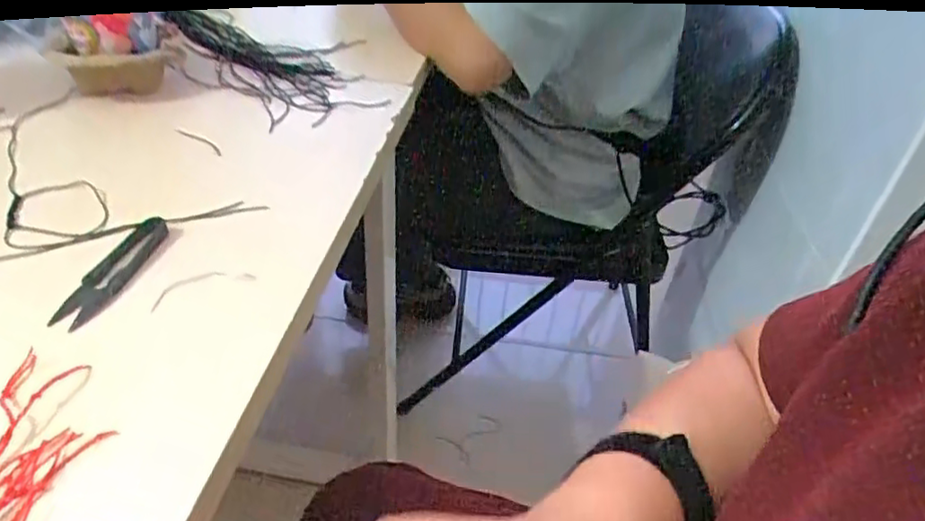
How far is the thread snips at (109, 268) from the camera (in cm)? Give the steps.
Edges: (51, 326), (160, 217)
True size: about 10.3 cm
Size in the image = sqrt((160 - 51)^2 + (326 - 217)^2) = 154 px
Focal length: about 630 px
Depth = focal length * true size / size in the image = 630 * 10.3 / 154 = 42.1 cm
